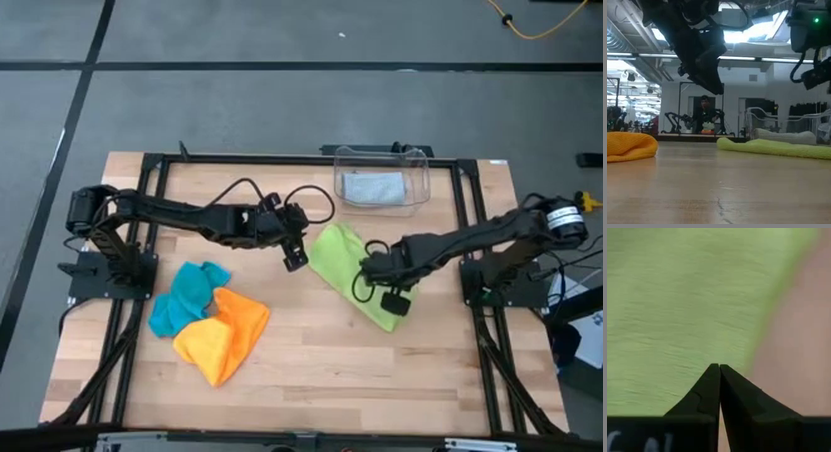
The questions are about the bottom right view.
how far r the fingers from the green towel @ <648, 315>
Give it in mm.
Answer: About 61 mm straight-line.
